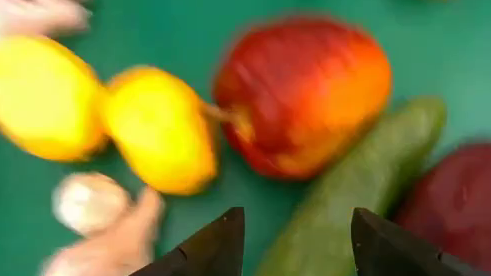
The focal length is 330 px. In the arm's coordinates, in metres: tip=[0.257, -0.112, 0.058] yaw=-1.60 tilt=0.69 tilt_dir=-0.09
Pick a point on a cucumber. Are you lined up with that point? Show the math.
Cucumber: at (305, 269)
Going straight down, the gripper lands at: (289, 235)
Gap right in the picture ≈ 0.005 m
Gap up in the picture ≈ -0.014 m
Picture right, in the arm's axes = (cos(yaw), sin(yaw)) = (cos(-1.60), sin(-1.60)) = (-0.029, -1.000)
Picture up, in the arm's axes = (-sin(yaw), cos(yaw)) = (1.000, -0.029)
Move = gap right * picture right + gap up * picture up = 0.005 * (-0.029, -1.000) + (-0.014) * (1.000, -0.029) = (-0.014, -0.005) m
Target = tip + move = (0.257, -0.112) + (-0.014, -0.005) = (0.243, -0.117) m
Length of the move = sqrt((-0.014)^2 + (-0.005)^2) = 0.015 m
Lined up (within 0.02 m)? 0.015 < 0.02, so yes
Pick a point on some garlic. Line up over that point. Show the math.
Garlic: at (90, 199)
Going straight down, the gripper lands at: (289, 235)
Gap right in the picture ≈ -0.091 m
Gap up in the picture ≈ 0.016 m
Picture right, in the arm's axes = (cos(yaw), sin(yaw)) = (cos(-1.60), sin(-1.60)) = (-0.029, -1.000)
Picture up, in the arm's axes = (-sin(yaw), cos(yaw)) = (1.000, -0.029)
Move = gap right * picture right + gap up * picture up = -0.091 * (-0.029, -1.000) + 0.016 * (1.000, -0.029) = (0.019, 0.091) m
Target = tip + move = (0.257, -0.112) + (0.019, 0.091) = (0.276, -0.021) m
Length of the move = sqrt(0.019^2 + 0.091^2) = 0.093 m
Already lined up (within 0.02 m)? 0.093 >= 0.02, so no
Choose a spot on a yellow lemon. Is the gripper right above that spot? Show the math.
Yellow lemon: at (154, 121)
Going straight down, the gripper lands at: (289, 235)
Gap right in the picture ≈ -0.061 m
Gap up in the picture ≈ 0.049 m
Picture right, in the arm's axes = (cos(yaw), sin(yaw)) = (cos(-1.60), sin(-1.60)) = (-0.029, -1.000)
Picture up, in the arm's axes = (-sin(yaw), cos(yaw)) = (1.000, -0.029)
Move = gap right * picture right + gap up * picture up = -0.061 * (-0.029, -1.000) + 0.049 * (1.000, -0.029) = (0.051, 0.060) m
Target = tip + move = (0.257, -0.112) + (0.051, 0.060) = (0.308, -0.052) m
Length of the move = sqrt(0.051^2 + 0.060^2) = 0.079 m
Lined up (within 0.02 m)? 0.079 >= 0.02, so no
